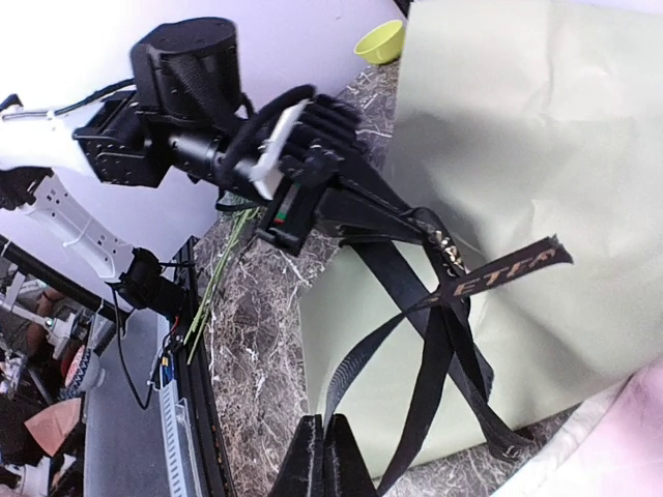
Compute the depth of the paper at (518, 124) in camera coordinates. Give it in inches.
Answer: The paper at (518, 124) sits about 8.1 inches away.
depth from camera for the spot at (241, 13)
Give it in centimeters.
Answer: 57.9 centimeters or so.
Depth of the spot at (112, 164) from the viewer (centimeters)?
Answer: The camera is 23.8 centimeters from the spot at (112, 164).
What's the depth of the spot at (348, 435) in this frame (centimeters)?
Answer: The depth is 8.0 centimeters.
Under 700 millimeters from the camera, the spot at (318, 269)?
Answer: yes
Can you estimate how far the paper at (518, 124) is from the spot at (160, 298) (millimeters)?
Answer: Just about 560 millimeters.
